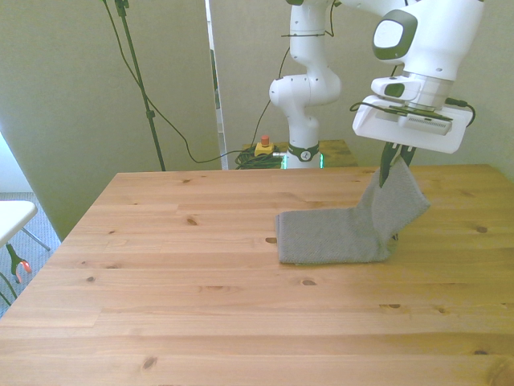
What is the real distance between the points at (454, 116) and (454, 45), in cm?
12.5
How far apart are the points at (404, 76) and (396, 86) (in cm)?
3.1
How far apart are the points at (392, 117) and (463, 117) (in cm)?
12.0
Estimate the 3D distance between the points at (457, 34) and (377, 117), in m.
0.17
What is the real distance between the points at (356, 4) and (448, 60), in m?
0.31
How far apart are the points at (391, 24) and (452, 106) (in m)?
0.18
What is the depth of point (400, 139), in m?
0.59
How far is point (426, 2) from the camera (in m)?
0.52
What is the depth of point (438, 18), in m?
0.49
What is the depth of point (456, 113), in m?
0.56
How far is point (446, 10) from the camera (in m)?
0.48
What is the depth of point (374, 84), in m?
0.56
